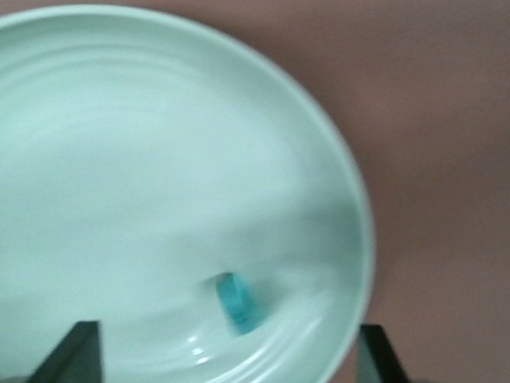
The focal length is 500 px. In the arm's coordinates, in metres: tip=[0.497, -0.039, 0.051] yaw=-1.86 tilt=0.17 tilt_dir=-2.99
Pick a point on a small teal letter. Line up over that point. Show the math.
Small teal letter: pixel (236, 303)
Spot straight below the gripper: (230, 265)
Error right in the picture ≈ 0.002 m
Error up in the picture ≈ -0.014 m
Picture right, in the arm's axes = (cos(yaw), sin(yaw)) = (cos(-1.86), sin(-1.86)) = (-0.285, -0.958)
Picture up, in the arm's axes = (-sin(yaw), cos(yaw)) = (0.958, -0.285)
Move = error right × picture right + error up × picture up = 0.002 × (-0.285, -0.958) + (-0.014) × (0.958, -0.285) = (-0.014, 0.002) m
Goal = tip + move = (0.497, -0.039) + (-0.014, 0.002) = (0.483, -0.037) m
Distance to move = √((-0.014)² + 0.002²) = 0.014 m
Lined up before the move (within 0.02 m)? 0.014 < 0.02, so yes
